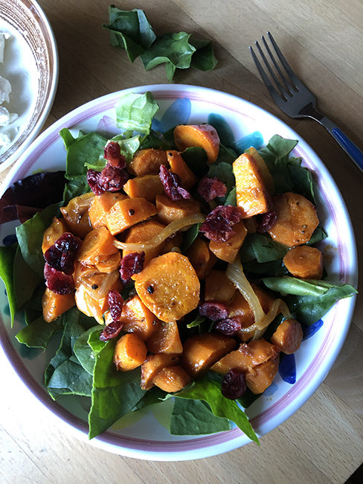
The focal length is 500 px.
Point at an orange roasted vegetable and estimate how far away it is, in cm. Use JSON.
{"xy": [169, 287], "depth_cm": 30.7}
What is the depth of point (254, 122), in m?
0.329
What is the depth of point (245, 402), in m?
0.317
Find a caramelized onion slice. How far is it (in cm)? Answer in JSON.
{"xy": [162, 234], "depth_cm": 31.4}
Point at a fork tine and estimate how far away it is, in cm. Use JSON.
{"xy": [265, 76], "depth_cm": 37.3}
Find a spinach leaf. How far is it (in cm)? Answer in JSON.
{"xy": [111, 392], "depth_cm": 31.4}
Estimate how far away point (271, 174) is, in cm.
32.7
